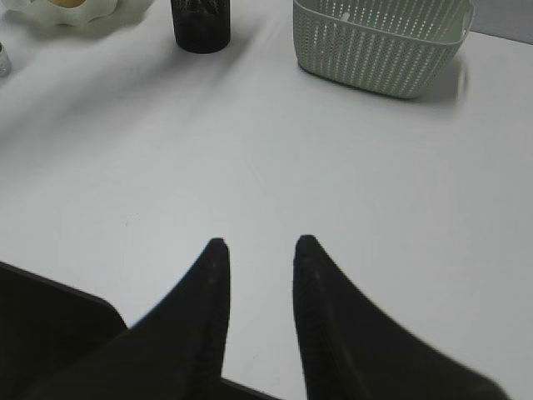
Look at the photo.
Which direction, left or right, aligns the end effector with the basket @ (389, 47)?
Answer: right
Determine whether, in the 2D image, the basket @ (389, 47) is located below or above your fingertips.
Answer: above
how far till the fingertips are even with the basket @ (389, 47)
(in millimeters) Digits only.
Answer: 383
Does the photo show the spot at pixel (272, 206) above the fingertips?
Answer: yes
